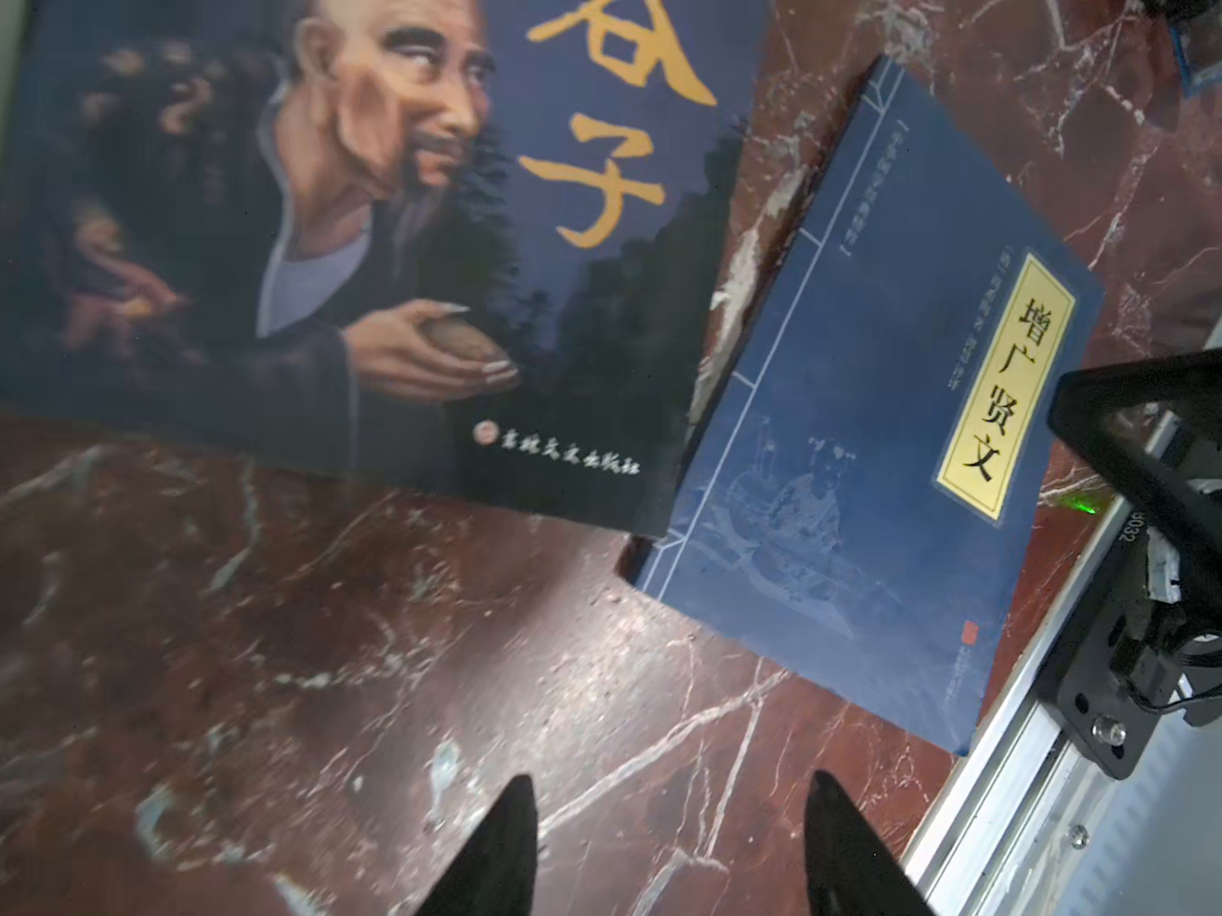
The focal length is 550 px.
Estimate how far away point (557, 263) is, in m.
0.14
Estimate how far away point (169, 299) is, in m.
0.11
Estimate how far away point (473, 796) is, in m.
0.16
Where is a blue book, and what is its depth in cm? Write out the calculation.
Pixel: (853, 513)
Edges: (796, 672), (1018, 195)
Size in pixels = sqrt((1018 - 796)**2 + (672 - 195)**2) = 526 px
Actual size ~ 18.6 cm
Depth = focal length * actual size / size in pixels = 550 * 18.6 / 526 = 19.4 cm
